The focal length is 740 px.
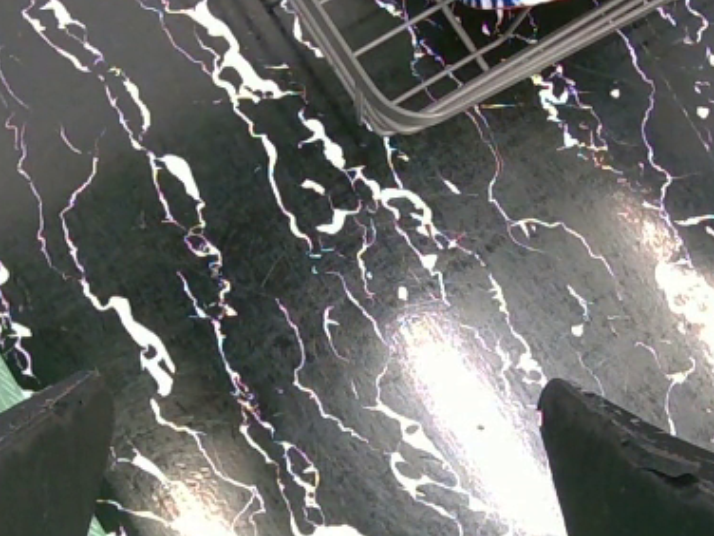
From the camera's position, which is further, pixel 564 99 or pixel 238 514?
pixel 564 99

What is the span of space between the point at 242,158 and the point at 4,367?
149mm

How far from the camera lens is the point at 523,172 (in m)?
0.381

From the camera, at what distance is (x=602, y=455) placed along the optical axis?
0.119 m

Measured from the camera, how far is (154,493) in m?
0.339

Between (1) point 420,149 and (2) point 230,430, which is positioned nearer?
(2) point 230,430

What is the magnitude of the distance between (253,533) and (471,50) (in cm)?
26.2

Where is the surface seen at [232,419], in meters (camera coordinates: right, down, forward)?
(-0.059, 0.072, 0.347)

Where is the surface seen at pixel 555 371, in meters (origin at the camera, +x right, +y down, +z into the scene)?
(0.099, 0.052, 0.369)

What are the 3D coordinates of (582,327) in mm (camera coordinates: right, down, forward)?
(113, 30, 374)

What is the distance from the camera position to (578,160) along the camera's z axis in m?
0.385

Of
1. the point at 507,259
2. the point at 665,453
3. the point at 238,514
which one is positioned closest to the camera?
the point at 665,453

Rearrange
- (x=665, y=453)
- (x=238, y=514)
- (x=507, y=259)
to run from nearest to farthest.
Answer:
(x=665, y=453), (x=238, y=514), (x=507, y=259)

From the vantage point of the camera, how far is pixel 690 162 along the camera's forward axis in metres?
0.393

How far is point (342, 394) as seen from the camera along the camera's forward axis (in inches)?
13.98

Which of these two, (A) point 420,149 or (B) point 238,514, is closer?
(B) point 238,514

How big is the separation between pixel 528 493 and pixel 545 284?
10.3 centimetres

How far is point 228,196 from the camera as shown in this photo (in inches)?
14.25

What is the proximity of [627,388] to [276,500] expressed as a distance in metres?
0.183

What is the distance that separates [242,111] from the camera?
369mm

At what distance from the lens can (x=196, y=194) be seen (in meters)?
0.360

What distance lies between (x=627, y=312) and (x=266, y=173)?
194 millimetres

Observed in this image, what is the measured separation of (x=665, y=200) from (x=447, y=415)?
160 mm
